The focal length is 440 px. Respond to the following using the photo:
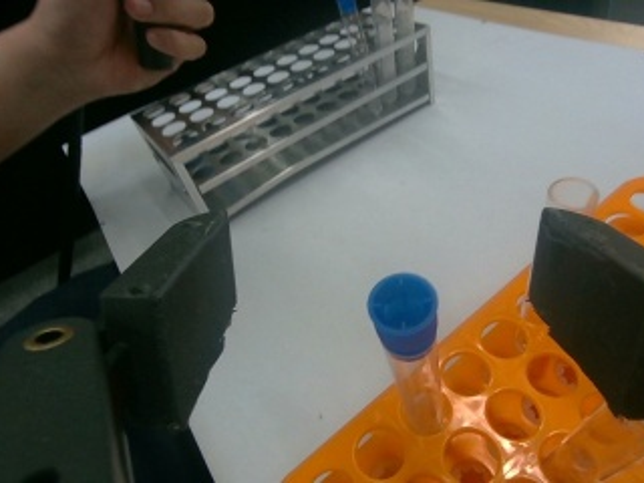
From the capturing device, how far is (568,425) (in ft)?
0.480

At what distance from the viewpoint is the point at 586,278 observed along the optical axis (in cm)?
8.0

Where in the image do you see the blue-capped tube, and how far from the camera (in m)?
(407,337), 0.096 m

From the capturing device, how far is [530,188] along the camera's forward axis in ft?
0.994

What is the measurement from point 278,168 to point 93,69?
5.57 inches

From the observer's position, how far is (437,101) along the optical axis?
0.417 meters

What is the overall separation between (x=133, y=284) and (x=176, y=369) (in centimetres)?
1.6

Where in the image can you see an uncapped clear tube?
(572, 194)

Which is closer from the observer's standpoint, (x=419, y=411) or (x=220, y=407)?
(x=419, y=411)

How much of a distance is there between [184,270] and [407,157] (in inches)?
12.17

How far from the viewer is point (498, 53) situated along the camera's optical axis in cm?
46.1

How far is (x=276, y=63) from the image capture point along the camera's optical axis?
0.379 meters

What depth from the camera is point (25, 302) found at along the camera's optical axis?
4.404ft

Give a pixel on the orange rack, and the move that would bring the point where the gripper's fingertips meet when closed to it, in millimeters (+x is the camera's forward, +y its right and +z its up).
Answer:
[488, 401], offset (46, 45, -53)

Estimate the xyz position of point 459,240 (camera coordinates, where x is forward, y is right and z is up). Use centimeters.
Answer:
(28.4, 9.2, 0.1)

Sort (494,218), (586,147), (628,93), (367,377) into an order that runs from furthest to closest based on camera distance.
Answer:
(628,93) → (586,147) → (494,218) → (367,377)

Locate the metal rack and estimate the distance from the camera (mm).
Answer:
[278,99], 329 mm

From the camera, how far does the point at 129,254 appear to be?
0.359 meters

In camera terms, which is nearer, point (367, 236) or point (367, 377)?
point (367, 377)

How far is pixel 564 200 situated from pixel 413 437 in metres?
0.098

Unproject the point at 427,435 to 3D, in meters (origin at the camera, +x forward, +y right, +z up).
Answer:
(0.155, 0.038, -0.070)
